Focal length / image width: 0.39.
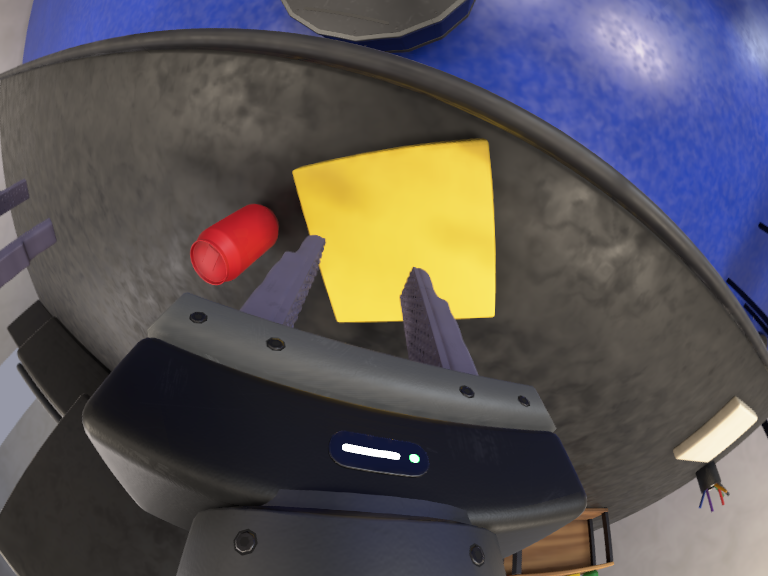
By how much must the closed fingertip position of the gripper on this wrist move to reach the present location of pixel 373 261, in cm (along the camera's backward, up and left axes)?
(-10.9, 1.5, -0.2)

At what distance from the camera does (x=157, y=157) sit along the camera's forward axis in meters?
0.295

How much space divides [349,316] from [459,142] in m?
0.218

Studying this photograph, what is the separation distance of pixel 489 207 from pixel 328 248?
16.0 cm

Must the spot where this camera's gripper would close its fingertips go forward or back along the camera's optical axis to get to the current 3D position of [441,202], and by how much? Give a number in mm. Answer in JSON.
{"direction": "forward", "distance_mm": 64}

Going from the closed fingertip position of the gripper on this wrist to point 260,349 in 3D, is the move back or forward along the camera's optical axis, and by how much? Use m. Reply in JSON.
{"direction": "back", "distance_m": 0.123}

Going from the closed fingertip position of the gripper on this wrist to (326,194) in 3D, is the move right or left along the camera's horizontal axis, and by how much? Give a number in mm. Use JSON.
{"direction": "left", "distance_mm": 41}

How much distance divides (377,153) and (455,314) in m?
0.179

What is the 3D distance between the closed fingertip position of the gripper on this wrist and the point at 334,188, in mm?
115

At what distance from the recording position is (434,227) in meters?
0.263

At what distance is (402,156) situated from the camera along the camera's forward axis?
234mm

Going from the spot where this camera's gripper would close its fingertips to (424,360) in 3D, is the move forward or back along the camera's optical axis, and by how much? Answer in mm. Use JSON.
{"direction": "back", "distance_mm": 66}

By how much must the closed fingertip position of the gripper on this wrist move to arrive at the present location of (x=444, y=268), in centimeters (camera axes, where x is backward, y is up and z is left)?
(-9.8, 0.7, -7.1)

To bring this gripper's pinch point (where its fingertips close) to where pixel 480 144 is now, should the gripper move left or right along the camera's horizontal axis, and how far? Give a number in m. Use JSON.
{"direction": "right", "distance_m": 0.091}

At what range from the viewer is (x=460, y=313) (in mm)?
306

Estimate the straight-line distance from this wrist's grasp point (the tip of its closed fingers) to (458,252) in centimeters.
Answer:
12.0

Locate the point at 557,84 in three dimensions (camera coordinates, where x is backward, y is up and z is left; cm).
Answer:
(-71.1, 67.7, -57.7)

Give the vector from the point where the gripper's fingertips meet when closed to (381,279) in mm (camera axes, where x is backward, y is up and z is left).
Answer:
(-118, -3, -10)

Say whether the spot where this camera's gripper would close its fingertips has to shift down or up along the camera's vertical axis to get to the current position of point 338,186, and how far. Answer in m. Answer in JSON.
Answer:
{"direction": "up", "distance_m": 0.081}

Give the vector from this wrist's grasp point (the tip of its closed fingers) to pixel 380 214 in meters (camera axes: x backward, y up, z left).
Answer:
(-0.081, 0.055, -0.009)
